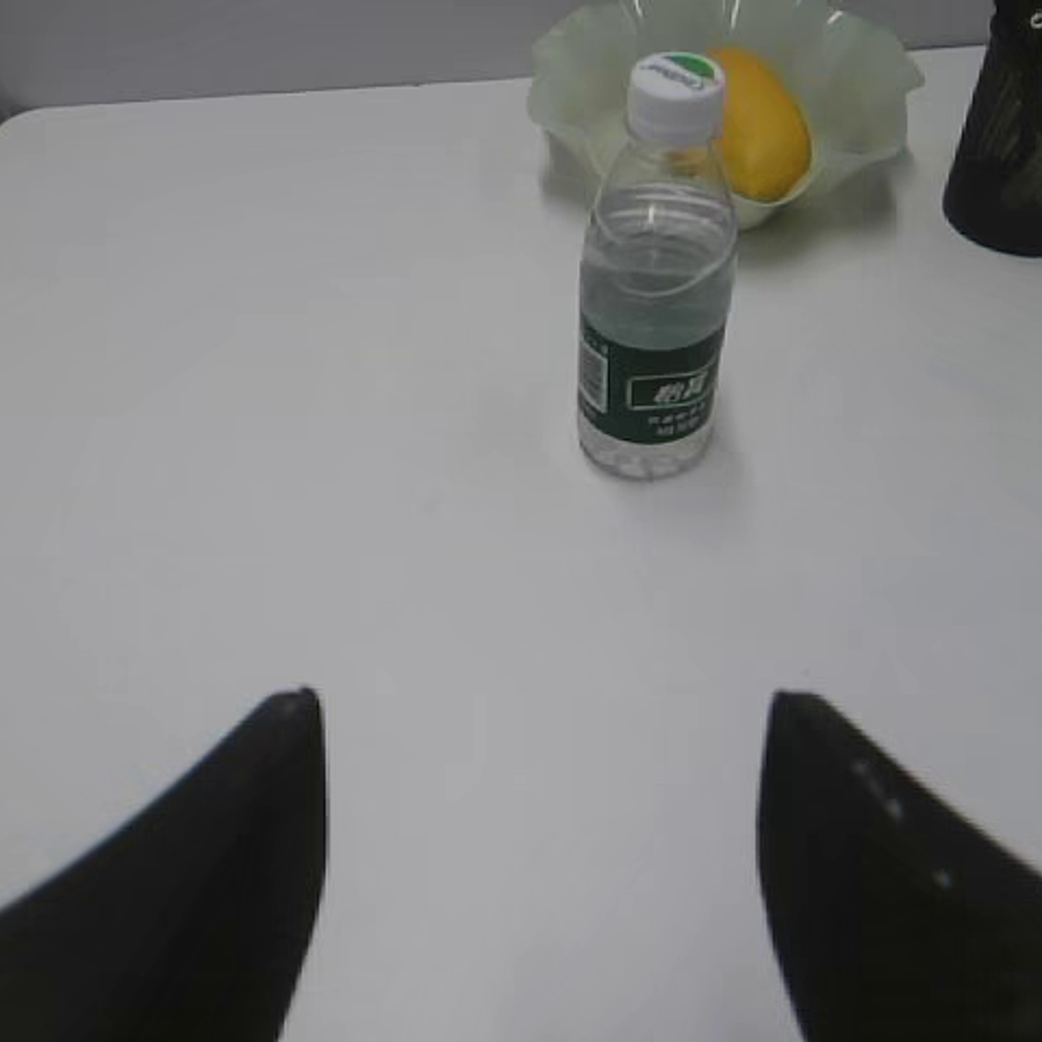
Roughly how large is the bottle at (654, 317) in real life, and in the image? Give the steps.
Physical size ≈ 17.1 cm
Opposite edges: (644, 479), (672, 52)
Size in pixels = √((672 − 644)² + (479 − 52)²) = 428 px
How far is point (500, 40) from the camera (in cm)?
66.8
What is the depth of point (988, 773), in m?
0.367
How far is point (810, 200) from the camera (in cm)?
58.9
